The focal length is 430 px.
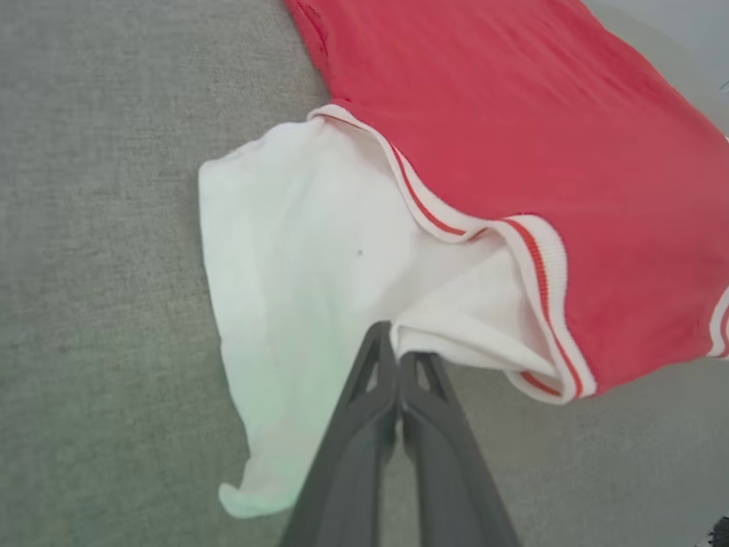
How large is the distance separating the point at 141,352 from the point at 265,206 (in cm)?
6.7

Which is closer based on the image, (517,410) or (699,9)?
(517,410)

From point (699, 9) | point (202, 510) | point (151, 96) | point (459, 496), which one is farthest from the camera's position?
point (699, 9)

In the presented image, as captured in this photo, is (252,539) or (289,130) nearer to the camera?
(252,539)

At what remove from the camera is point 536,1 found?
13.10 inches

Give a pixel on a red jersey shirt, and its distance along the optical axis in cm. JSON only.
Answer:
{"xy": [548, 159], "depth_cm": 23.8}

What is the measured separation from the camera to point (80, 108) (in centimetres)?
16.8

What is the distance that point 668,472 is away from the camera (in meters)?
0.213

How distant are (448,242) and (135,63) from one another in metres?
0.145

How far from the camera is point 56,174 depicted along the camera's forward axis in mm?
154

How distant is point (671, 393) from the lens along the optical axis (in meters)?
0.233

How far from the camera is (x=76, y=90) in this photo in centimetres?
17.0

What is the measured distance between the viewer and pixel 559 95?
277 mm

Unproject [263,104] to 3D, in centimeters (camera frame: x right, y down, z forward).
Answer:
(-4.4, -7.4, 19.7)

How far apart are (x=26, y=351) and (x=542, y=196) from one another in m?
0.217

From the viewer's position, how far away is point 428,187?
195 mm

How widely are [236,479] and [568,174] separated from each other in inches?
8.67

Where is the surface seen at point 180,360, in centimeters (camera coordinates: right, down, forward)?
(-5.9, 2.8, 14.5)
